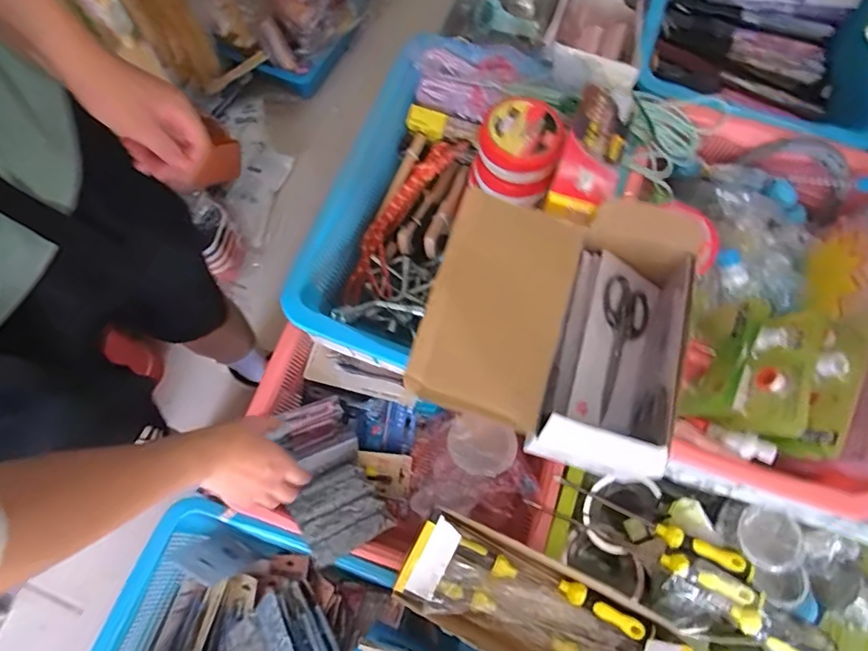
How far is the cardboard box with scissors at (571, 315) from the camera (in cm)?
45.8
